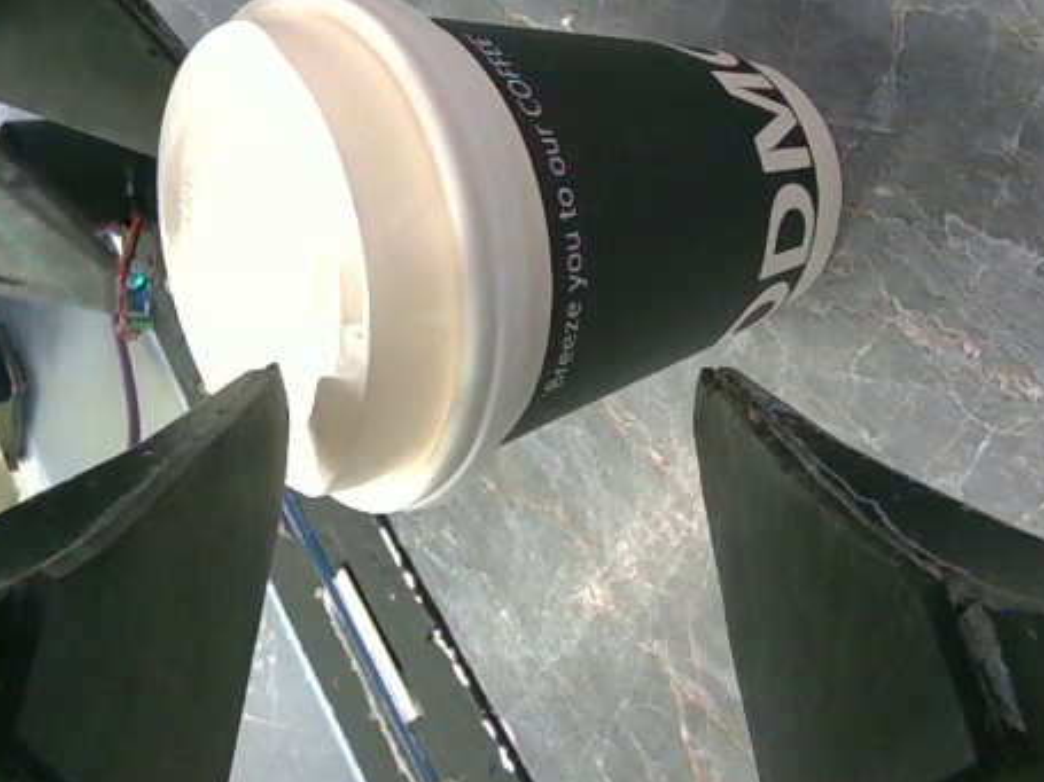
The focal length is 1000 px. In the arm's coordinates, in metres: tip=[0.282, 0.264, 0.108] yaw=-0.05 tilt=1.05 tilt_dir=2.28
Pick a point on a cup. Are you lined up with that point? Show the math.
Cup: pixel (657, 214)
Spot straight below the gripper: (489, 387)
Gap right in the image ≈ 0.008 m
Gap up in the image ≈ 0.024 m
Image right, in the arm's axes = (cos(yaw), sin(yaw)) = (cos(-0.05), sin(-0.05)) = (0.999, -0.050)
Image up, in the arm's axes = (-sin(yaw), cos(yaw)) = (0.050, 0.999)
Move = gap right × image right + gap up × image up = 0.008 × (0.999, -0.050) + 0.024 × (0.050, 0.999) = (0.009, 0.024) m
Target = tip + move = (0.282, 0.264) + (0.009, 0.024) = (0.291, 0.288) m
Length of the move = √(0.009² + 0.024²) = 0.026 m
Lined up (within 0.02 m)? 0.026 ≥ 0.02, so no
